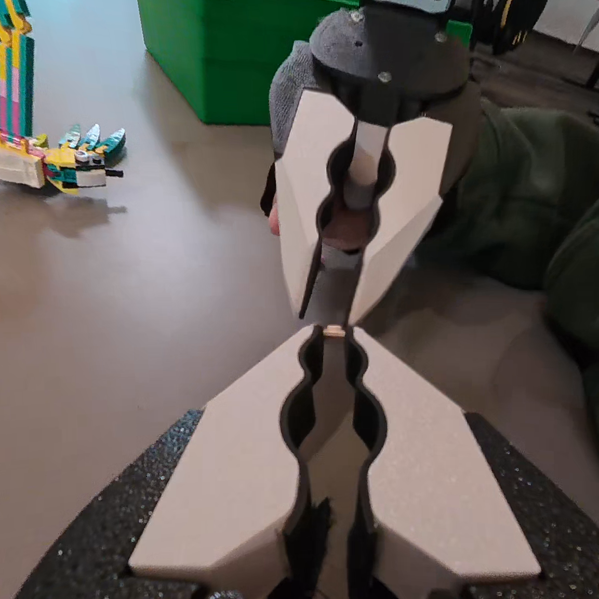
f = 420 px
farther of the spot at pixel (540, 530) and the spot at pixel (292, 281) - the spot at pixel (292, 281)
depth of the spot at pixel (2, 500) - 0.148 meters
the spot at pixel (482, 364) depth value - 0.246 meters
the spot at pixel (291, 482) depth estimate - 0.073 meters
